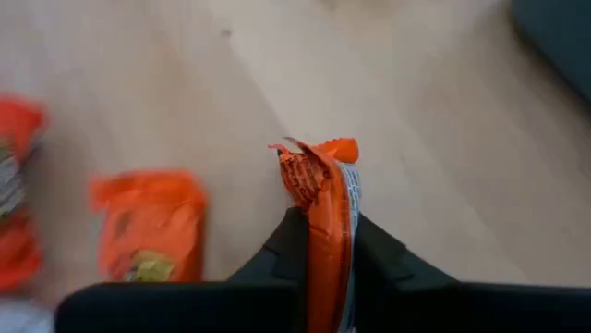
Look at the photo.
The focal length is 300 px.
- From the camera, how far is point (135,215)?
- 9.9 cm
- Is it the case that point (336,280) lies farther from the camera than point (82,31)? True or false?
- False
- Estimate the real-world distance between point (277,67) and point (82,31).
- 9.4 cm
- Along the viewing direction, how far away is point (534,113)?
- 12.7 cm
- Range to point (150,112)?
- 12.7 cm
